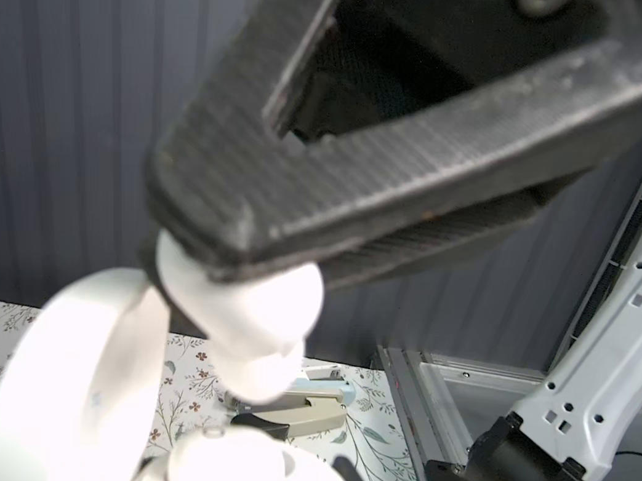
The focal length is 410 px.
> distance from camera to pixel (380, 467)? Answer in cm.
50.5 centimetres.
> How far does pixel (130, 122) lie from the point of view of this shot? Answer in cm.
54.8 centimetres.
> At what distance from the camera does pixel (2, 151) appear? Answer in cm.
54.2 centimetres.
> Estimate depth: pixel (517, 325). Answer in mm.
731 millimetres.
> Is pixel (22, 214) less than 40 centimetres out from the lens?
No.
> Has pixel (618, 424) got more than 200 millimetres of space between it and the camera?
Yes.
